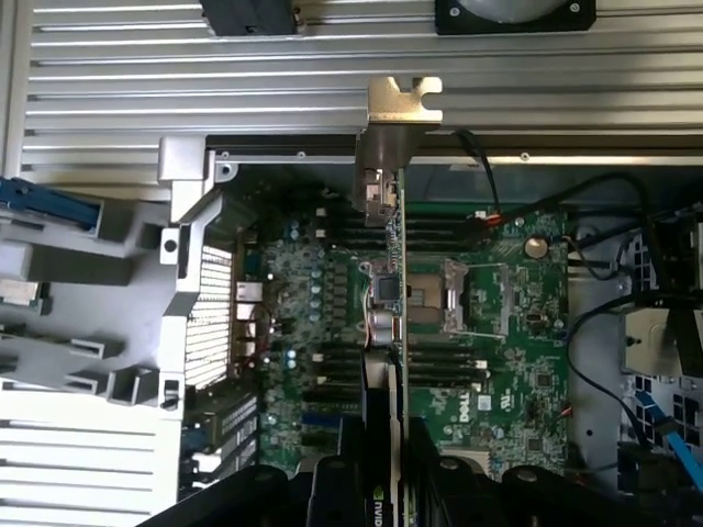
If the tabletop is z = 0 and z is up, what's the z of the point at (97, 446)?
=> About 0.0 cm.
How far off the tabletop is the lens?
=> About 43.3 cm.
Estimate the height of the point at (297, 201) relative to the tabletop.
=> About 2.1 cm.
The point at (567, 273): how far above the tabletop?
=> About 2.1 cm.
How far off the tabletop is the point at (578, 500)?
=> About 33.8 cm.
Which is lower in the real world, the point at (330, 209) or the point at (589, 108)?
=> The point at (589, 108).
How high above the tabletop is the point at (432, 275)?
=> About 2.2 cm.
